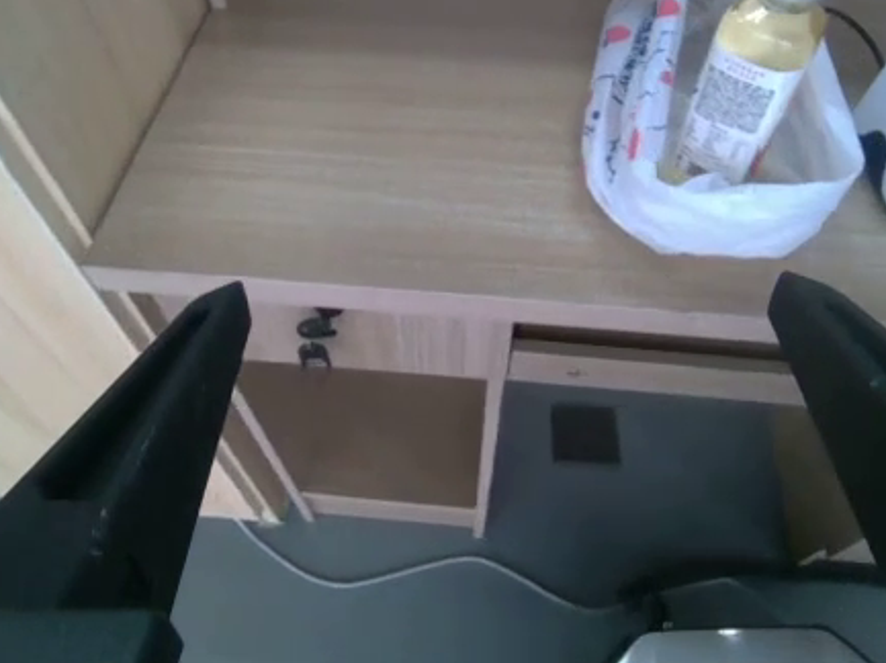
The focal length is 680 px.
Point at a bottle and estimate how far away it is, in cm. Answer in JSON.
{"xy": [774, 21], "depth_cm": 41.1}
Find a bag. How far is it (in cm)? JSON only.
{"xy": [756, 217], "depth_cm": 42.3}
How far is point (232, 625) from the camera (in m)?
1.03
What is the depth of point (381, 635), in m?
1.02
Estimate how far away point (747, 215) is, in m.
0.42
